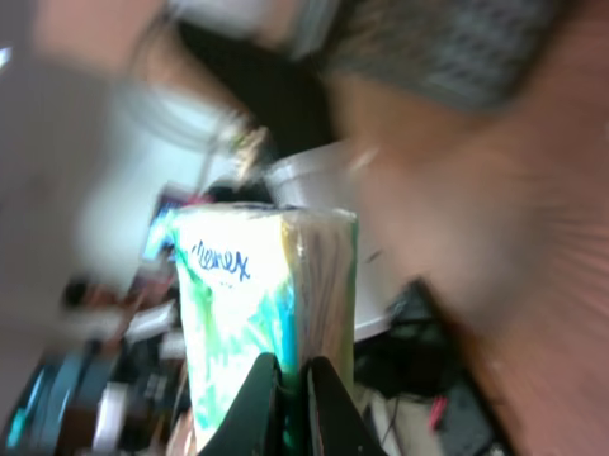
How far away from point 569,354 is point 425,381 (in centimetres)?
15.7

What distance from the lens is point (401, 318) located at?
1.899 feet

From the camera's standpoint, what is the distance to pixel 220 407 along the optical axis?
0.116m

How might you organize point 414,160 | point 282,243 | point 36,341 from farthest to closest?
1. point 36,341
2. point 414,160
3. point 282,243

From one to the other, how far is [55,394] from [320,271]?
440.3 cm

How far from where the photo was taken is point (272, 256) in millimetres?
90

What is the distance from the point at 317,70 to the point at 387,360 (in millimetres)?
299

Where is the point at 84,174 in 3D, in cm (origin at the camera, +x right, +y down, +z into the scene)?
(-199.4, -48.9, 371.8)

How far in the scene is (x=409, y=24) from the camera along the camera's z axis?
1.439 ft

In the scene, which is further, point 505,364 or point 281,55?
point 505,364

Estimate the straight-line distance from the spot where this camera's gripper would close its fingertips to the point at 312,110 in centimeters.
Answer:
22.8

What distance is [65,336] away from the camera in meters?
4.104

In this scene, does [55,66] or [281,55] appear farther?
[55,66]

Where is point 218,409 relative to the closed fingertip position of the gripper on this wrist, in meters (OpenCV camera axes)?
(-0.025, 0.017, 0.022)

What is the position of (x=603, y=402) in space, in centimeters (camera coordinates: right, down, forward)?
(23.7, 13.8, 32.2)

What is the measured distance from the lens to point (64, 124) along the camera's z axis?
353.7 cm

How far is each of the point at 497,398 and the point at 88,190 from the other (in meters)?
4.037

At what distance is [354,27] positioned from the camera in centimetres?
43.1

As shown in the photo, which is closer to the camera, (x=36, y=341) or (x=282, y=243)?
(x=282, y=243)

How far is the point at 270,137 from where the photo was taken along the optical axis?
0.958ft

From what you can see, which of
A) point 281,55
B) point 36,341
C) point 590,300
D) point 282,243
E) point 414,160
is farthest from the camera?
point 36,341

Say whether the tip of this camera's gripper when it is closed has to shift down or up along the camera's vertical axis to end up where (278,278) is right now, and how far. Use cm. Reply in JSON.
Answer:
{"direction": "up", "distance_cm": 2.4}

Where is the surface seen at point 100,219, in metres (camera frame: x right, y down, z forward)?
(-1.912, -0.078, 3.861)

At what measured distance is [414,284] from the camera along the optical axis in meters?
0.589

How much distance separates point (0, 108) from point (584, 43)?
4.138 meters

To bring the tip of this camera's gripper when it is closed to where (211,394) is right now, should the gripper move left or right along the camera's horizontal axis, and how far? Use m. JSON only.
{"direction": "left", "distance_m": 0.027}

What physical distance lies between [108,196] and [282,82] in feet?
13.077
